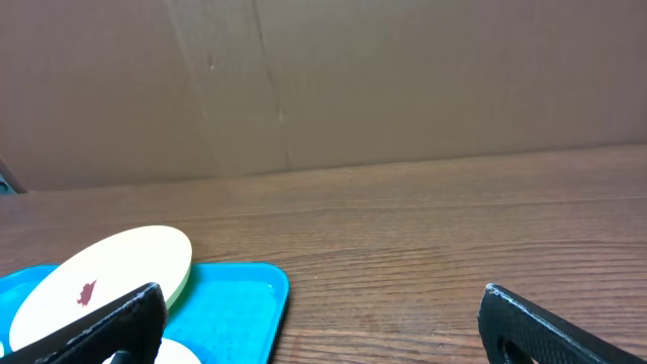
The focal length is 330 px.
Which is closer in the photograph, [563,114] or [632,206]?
[632,206]

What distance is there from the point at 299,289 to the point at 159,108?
47.1 cm

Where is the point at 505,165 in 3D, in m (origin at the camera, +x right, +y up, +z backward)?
(0.308, 0.026, -0.542)

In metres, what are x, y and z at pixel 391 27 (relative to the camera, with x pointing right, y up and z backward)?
(0.108, 0.232, -0.495)

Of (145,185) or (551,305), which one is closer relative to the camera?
(551,305)

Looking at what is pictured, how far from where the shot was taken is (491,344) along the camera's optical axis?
88mm

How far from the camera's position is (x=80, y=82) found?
62.6cm

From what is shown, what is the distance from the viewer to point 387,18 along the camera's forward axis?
1.605 ft

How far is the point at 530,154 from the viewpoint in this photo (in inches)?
22.14

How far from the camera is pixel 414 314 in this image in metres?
0.304

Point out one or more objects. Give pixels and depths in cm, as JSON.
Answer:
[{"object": "cardboard wall", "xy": [404, 81], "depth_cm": 53.3}]

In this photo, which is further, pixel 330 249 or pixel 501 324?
pixel 330 249

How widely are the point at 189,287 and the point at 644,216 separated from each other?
534 mm

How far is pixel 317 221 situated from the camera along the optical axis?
1.543 feet

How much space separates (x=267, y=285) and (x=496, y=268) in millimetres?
246

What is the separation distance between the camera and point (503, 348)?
3.27 inches

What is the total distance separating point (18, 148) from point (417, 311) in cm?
91.9

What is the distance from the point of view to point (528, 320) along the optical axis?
7.3 centimetres
